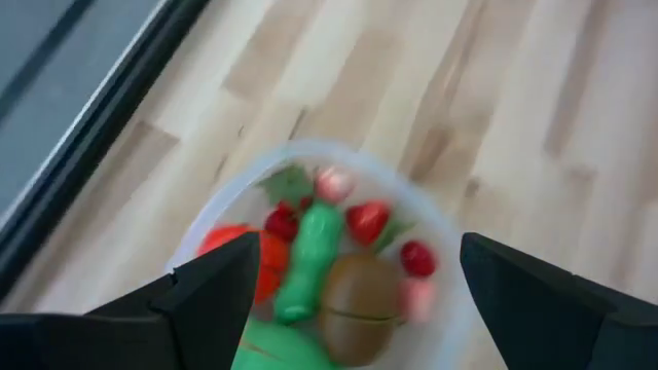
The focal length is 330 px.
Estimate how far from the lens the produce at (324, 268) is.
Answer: 8.2 inches.
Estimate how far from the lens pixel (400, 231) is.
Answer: 9.5 inches.
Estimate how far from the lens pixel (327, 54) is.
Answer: 11.3 inches.
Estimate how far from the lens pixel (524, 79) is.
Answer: 11.0 inches.
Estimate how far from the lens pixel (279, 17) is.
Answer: 11.7 inches.
